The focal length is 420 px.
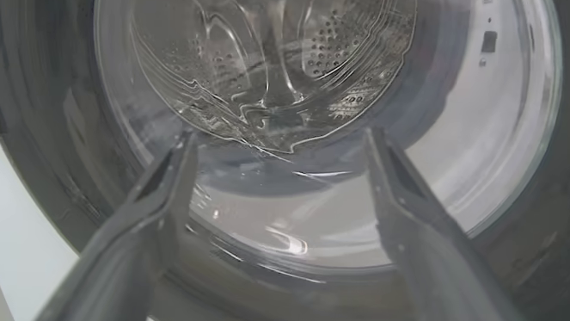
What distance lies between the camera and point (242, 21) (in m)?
0.381

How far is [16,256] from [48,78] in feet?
0.705

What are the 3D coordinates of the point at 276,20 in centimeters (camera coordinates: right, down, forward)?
(-0.8, -13.0, 38.4)

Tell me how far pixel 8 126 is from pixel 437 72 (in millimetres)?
375

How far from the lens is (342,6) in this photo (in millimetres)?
380

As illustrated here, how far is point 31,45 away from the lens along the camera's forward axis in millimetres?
309

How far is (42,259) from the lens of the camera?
446mm

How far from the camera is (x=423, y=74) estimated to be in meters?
0.408

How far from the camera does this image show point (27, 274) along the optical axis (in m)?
0.456

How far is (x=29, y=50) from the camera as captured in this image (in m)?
0.310

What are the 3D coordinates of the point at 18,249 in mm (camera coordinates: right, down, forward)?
(-268, 89, 436)

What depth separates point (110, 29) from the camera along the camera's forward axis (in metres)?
0.345

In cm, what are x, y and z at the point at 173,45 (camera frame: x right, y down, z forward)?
(-10.2, -10.5, 38.0)

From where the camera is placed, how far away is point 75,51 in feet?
1.092
